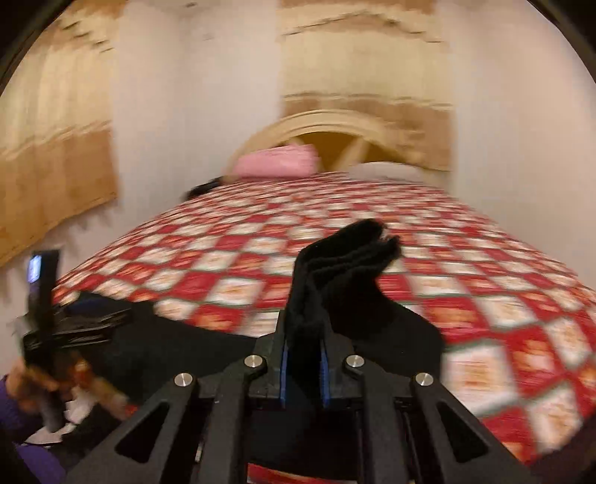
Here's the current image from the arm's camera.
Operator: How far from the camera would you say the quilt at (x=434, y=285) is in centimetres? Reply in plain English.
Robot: From where the picture was taken, the quilt at (x=434, y=285) is about 31.8 cm away.
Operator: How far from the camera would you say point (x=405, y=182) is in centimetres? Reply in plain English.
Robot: From where the picture was taken, point (x=405, y=182) is about 139.4 cm away.
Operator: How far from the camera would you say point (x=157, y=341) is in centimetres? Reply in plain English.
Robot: From where the picture was taken, point (x=157, y=341) is about 24.8 cm away.
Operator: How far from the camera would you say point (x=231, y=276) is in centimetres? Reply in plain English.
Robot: From where the picture was taken, point (x=231, y=276) is about 43.8 cm away.
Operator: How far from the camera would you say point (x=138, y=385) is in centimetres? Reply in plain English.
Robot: From where the picture was taken, point (x=138, y=385) is about 18.1 cm away.
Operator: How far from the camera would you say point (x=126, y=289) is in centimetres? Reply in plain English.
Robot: From where the picture was taken, point (x=126, y=289) is about 39.6 cm away.
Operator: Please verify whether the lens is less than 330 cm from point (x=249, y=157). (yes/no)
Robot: Yes.
